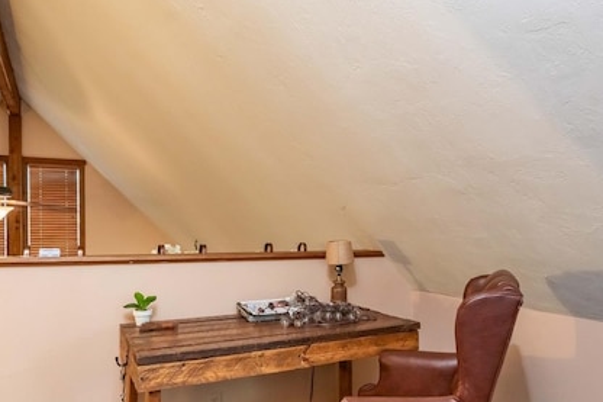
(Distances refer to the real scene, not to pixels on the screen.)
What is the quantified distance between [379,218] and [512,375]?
3.61 ft

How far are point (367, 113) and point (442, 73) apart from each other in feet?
1.49

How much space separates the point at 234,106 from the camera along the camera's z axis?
8.65ft

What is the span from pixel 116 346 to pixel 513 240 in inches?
73.4

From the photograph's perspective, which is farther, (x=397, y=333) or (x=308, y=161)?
(x=308, y=161)

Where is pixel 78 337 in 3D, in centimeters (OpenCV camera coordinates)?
(-100, 62, 213)

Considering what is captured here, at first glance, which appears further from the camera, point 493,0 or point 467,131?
point 467,131

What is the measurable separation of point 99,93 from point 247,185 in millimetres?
1442

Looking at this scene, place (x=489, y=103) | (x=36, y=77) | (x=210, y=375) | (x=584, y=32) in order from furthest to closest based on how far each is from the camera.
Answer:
(x=36, y=77)
(x=210, y=375)
(x=489, y=103)
(x=584, y=32)

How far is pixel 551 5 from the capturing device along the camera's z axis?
115 centimetres

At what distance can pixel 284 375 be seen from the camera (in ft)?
8.60

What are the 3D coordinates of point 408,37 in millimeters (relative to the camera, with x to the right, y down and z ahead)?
(336, -508, 1494)

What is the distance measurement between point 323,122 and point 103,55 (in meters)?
1.80

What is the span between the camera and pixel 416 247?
2.55 m

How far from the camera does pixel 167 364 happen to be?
169cm

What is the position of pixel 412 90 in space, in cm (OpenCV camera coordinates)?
(39, -38, 166)

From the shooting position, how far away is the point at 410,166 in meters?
2.01

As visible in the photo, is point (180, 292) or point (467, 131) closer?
point (467, 131)

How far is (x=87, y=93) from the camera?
4.06m

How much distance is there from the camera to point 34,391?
205 cm

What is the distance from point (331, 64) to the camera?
1.84 meters

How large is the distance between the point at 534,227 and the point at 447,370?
706mm

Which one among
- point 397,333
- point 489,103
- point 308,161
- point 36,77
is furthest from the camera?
point 36,77
